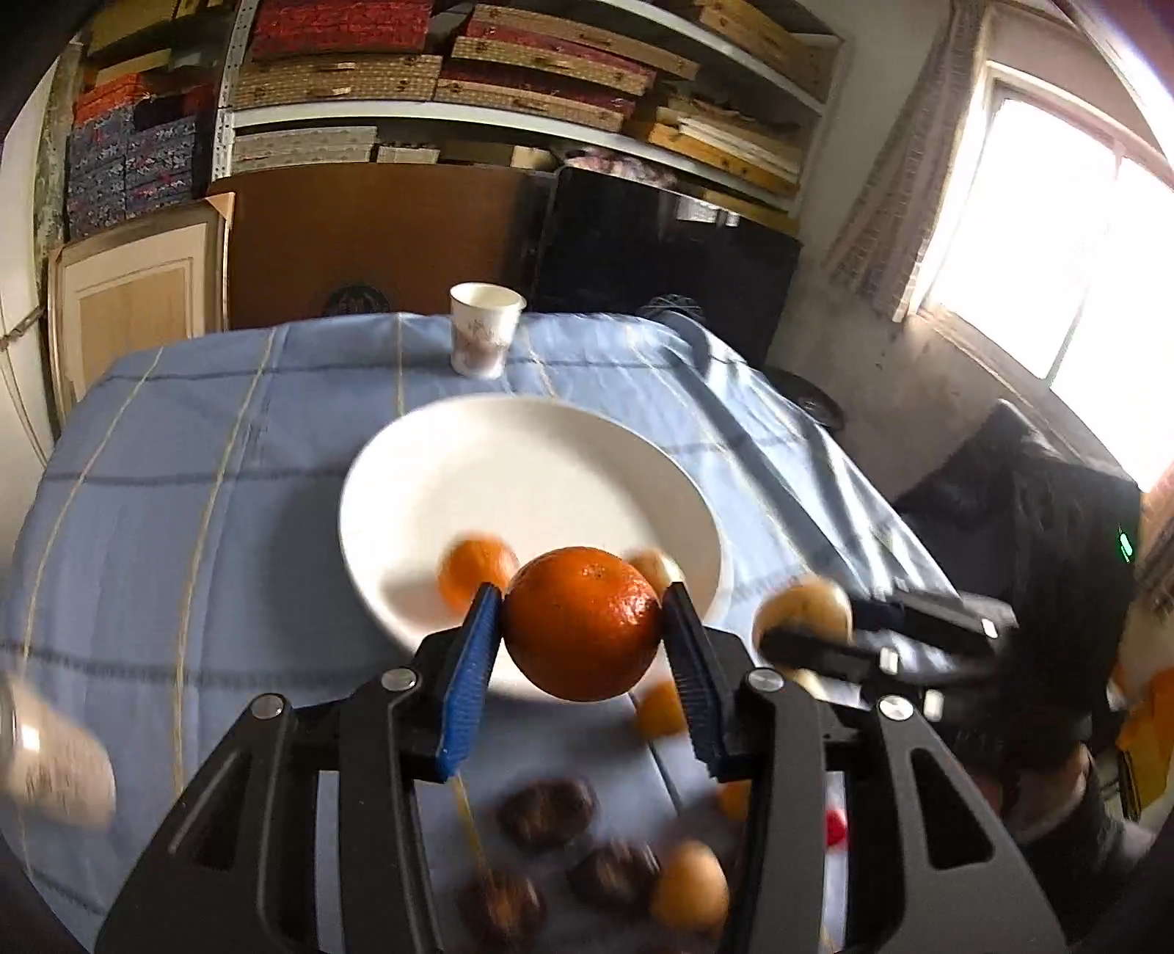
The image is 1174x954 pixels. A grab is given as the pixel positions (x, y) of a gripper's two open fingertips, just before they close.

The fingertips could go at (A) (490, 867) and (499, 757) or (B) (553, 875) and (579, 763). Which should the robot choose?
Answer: B

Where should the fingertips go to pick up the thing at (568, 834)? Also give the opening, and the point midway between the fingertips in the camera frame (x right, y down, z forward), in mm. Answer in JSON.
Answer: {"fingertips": [[545, 762], [547, 870]], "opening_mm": 59, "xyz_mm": [-17, 161, 176]}

